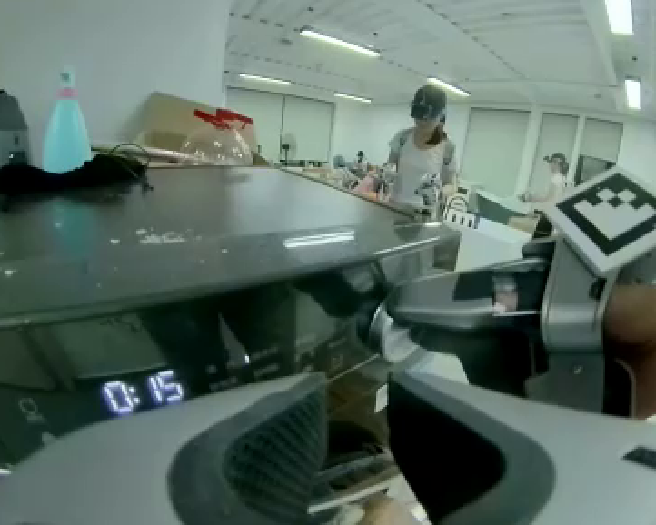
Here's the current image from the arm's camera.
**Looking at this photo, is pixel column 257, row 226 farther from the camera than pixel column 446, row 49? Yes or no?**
No

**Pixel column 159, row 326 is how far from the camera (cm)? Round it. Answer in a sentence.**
The camera sees pixel column 159, row 326 at a depth of 12cm.

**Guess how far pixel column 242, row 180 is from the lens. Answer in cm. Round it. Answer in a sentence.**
The camera sees pixel column 242, row 180 at a depth of 43cm.

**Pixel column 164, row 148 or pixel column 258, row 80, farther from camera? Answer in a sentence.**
Comparing pixel column 258, row 80 and pixel column 164, row 148, the more distant object is pixel column 258, row 80.

